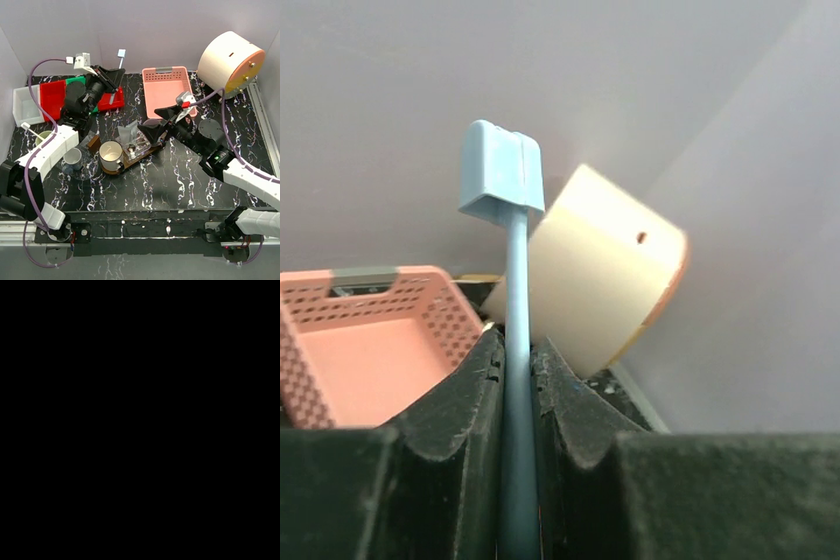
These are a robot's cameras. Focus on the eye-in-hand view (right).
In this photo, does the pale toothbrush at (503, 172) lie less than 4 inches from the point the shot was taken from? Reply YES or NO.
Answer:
NO
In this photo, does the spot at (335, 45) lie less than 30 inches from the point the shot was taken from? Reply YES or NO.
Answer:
YES
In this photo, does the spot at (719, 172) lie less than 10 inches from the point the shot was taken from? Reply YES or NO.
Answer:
NO
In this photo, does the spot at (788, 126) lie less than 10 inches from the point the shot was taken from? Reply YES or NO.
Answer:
NO
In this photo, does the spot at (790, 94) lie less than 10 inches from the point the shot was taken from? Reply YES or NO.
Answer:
NO
